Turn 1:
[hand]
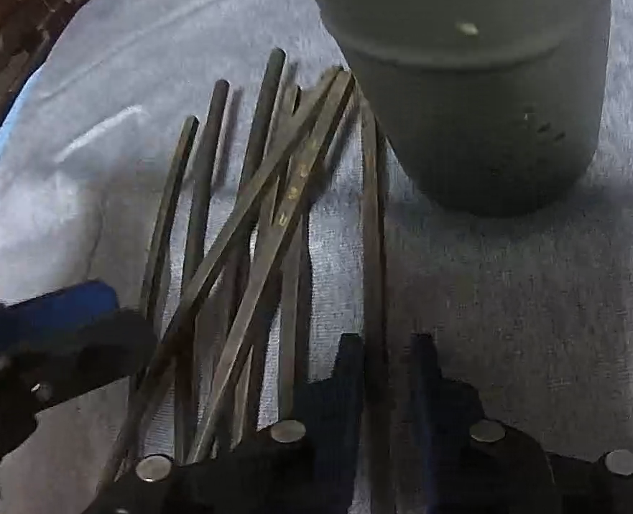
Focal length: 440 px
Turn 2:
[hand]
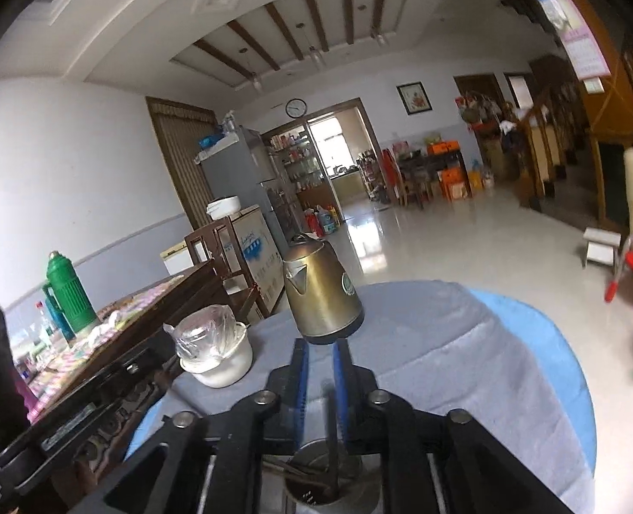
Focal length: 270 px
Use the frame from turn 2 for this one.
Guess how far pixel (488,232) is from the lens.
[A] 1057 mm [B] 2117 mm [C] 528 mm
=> [B]
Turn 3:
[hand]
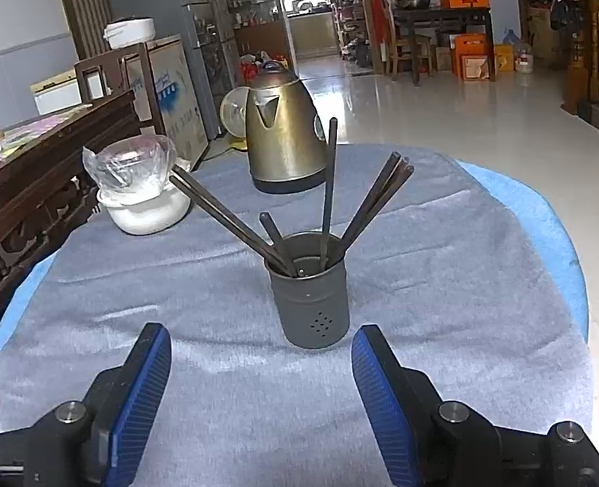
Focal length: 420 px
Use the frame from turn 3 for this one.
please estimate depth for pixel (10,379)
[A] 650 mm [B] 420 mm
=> [B]
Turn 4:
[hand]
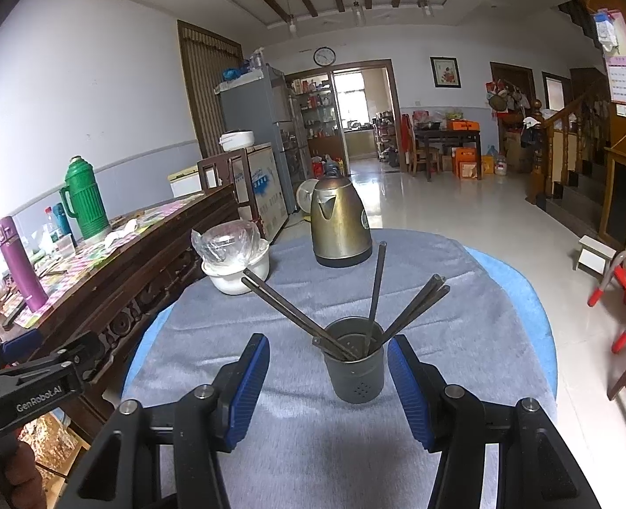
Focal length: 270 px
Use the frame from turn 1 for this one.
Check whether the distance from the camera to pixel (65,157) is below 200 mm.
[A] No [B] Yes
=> [A]
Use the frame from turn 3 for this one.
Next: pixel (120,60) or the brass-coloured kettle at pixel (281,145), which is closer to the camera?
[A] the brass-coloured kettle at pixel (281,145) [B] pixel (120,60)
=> [A]
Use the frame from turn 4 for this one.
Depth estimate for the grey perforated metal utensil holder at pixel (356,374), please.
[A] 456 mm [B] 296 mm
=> [B]
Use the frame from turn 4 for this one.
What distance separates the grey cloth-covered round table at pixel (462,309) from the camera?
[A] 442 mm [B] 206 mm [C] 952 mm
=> [A]
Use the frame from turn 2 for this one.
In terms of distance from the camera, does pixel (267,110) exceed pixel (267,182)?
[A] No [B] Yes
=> [B]
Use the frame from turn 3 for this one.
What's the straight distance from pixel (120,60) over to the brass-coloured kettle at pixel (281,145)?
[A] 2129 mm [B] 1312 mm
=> [B]
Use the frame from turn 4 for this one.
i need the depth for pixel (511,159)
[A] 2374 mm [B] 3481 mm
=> [B]
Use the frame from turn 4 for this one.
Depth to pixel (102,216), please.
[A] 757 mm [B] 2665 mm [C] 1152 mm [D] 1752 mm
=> [A]
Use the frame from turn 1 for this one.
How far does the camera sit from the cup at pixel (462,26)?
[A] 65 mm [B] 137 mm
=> [A]
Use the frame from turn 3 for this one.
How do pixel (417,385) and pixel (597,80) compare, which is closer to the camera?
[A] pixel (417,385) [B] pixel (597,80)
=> [A]
